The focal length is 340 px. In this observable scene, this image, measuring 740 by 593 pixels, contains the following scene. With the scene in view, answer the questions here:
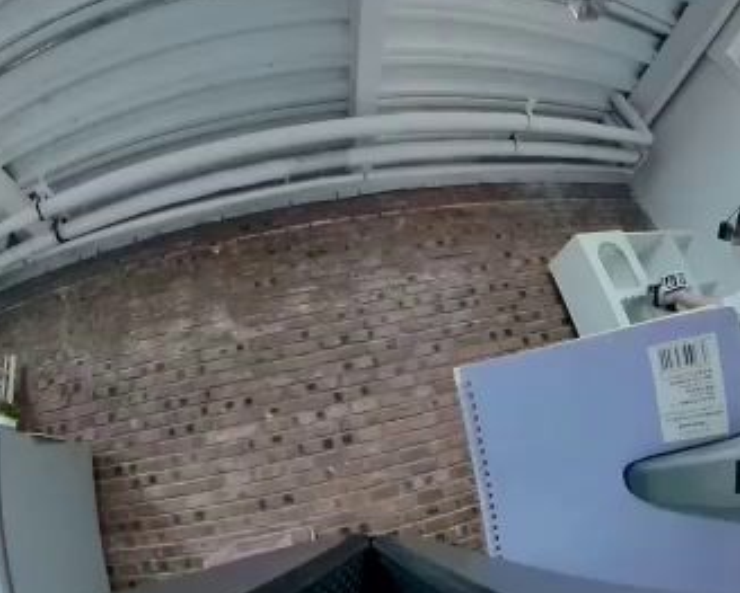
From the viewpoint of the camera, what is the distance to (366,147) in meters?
1.614

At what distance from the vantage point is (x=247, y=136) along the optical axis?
1.394 metres

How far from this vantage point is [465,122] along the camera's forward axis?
154.2 centimetres

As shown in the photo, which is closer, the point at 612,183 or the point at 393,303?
the point at 393,303

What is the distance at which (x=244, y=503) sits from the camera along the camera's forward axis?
3.645 ft

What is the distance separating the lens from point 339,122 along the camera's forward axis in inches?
57.36

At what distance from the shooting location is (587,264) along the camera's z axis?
140.7 centimetres

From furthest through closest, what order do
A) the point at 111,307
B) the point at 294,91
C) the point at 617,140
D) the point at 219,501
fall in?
the point at 617,140 > the point at 294,91 > the point at 111,307 > the point at 219,501

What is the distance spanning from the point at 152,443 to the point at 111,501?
12.56 inches

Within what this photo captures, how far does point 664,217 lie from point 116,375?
3371 mm

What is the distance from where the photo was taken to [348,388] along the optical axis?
53.52 inches

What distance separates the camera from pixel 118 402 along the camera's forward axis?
1.257 m

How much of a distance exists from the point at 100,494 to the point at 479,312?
1.890m

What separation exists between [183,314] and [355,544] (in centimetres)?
162.9

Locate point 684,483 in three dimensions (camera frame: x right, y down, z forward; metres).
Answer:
(0.169, 0.091, 0.122)

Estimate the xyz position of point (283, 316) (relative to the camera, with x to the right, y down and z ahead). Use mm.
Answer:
(-385, 84, 1495)

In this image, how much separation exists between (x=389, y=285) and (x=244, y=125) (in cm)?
112.0

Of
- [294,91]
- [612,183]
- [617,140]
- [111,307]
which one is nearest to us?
[111,307]

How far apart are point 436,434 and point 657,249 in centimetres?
166.3

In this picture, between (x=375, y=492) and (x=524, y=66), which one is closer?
(x=375, y=492)

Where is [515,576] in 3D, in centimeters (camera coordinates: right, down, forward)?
(3.7, 6.9, 6.3)

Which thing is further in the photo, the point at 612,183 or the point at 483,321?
the point at 612,183

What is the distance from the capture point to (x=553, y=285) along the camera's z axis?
5.552ft
